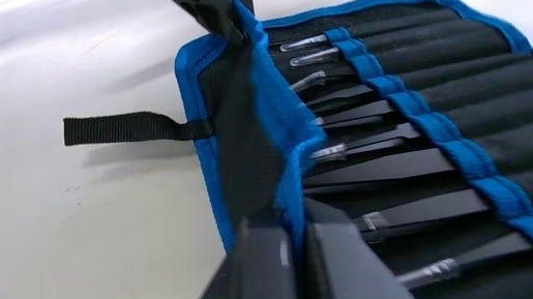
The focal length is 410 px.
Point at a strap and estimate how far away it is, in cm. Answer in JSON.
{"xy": [136, 126], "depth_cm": 19.5}
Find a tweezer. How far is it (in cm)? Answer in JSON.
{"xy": [409, 218], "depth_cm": 13.5}
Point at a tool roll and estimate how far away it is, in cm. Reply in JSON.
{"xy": [405, 110], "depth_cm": 17.4}
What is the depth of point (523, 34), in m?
0.20
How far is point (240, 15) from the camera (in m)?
0.18
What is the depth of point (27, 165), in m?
0.21
